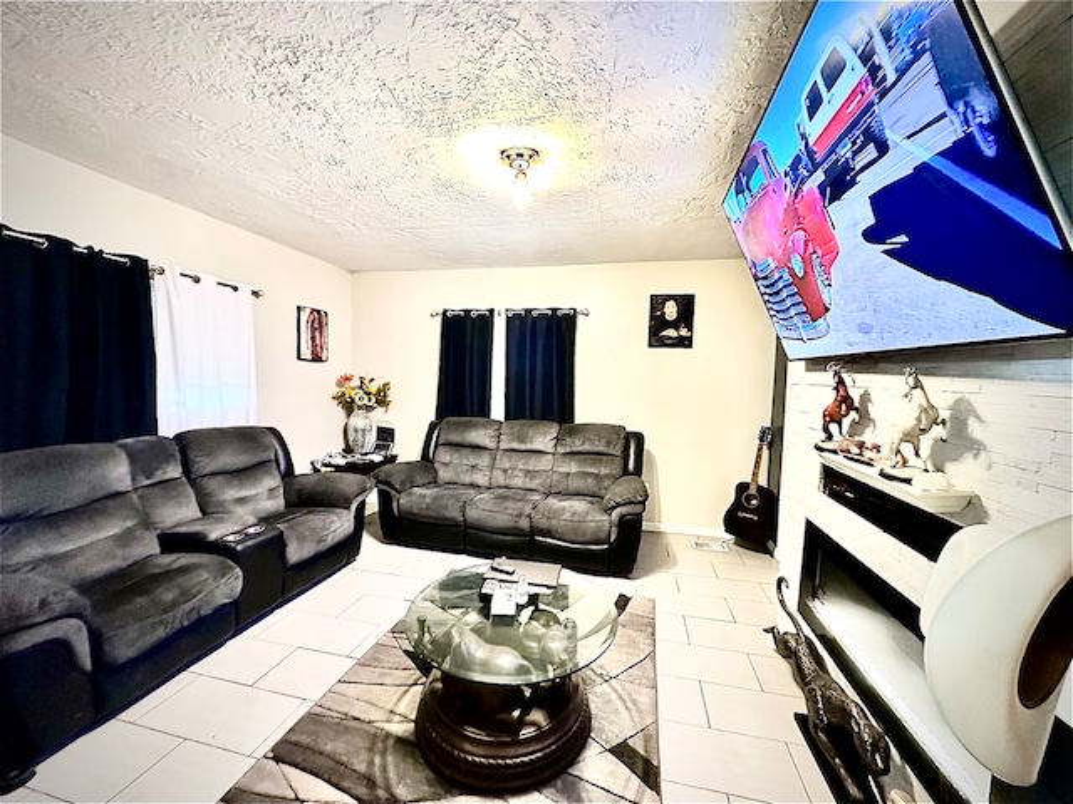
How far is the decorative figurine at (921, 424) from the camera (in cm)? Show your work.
Opposite edges: (916, 367), (893, 466)
True size ≈ 31.8 cm
Size in pixels = √((916 − 893)² + (466 − 367)²) = 102 px
Focal length ≈ 450 px
Depth = focal length × true size ÷ size in pixels = 450 × 31.8 ÷ 102 = 140.3 cm
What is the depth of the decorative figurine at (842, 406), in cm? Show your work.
Opposite edges: (835, 362), (831, 440)
True size ≈ 35.3 cm
Size in pixels = √((835 − 831)² + (440 − 362)²) = 78 px
Depth = focal length × true size ÷ size in pixels = 450 × 35.3 ÷ 78 = 203.7 cm
